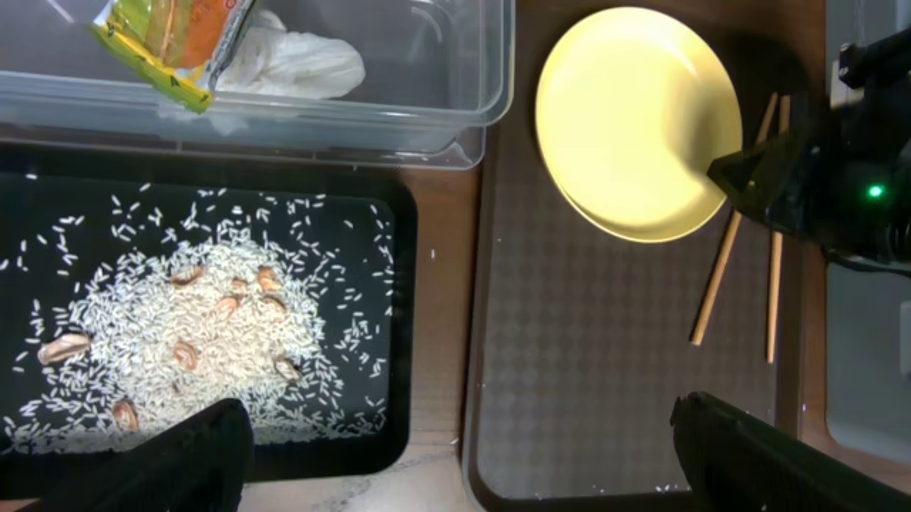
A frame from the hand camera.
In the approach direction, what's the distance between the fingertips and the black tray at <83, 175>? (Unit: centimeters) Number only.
20.5

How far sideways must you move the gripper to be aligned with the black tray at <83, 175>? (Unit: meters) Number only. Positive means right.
-0.233

